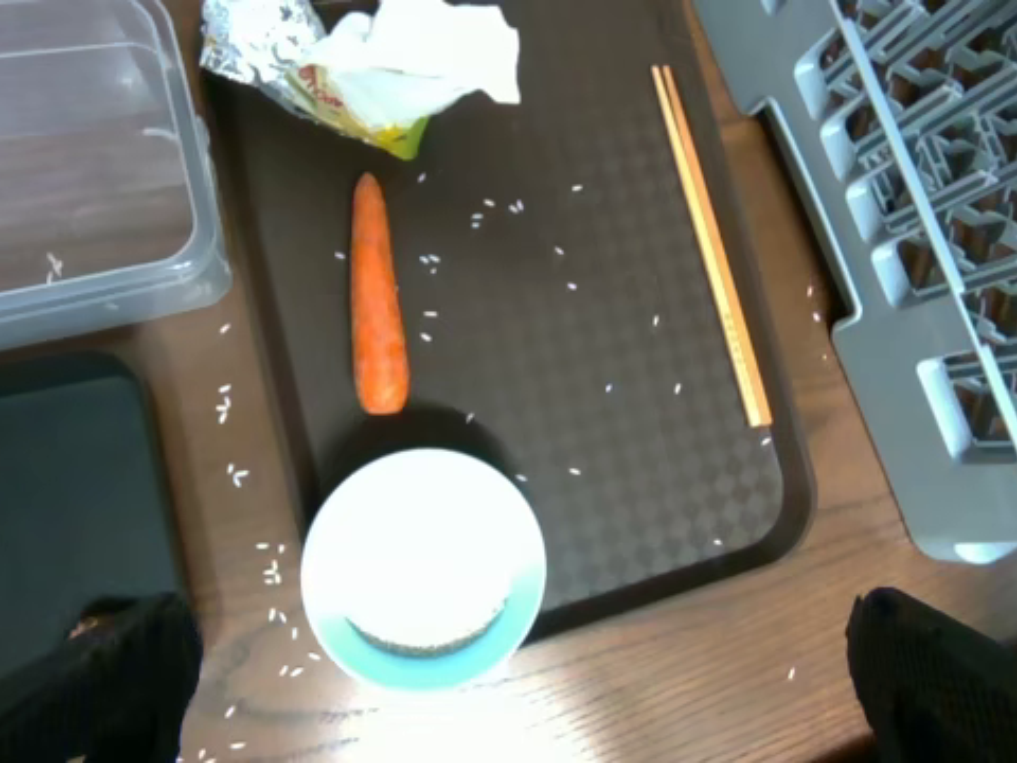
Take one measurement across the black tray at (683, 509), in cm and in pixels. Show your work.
Physical size ≈ 31.6 cm
Edges: (459, 104), (588, 620)
Size in pixels = sqrt((588 - 459)^2 + (620 - 104)^2) = 532 px
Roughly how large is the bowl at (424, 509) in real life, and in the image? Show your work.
Physical size ≈ 12.0 cm
Edges: (301, 570), (545, 570)
Size in pixels = 545 - 301 = 244 px
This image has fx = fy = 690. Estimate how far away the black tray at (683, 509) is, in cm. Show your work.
Depth = focal length * physical size / size in pixels = 690 * 31.6 / 532 = 41.0 cm
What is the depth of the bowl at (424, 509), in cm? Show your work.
Depth = focal length * physical size / size in pixels = 690 * 12.0 / 244 = 33.9 cm
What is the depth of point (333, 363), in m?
0.387
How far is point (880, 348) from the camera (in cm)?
41.8
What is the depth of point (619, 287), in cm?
42.4
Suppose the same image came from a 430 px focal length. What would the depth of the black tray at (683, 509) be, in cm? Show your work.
Depth = focal length * physical size / size in pixels = 430 * 31.6 / 532 = 25.5 cm
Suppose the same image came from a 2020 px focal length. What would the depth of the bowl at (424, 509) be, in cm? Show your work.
Depth = focal length * physical size / size in pixels = 2020 * 12.0 / 244 = 99.3 cm
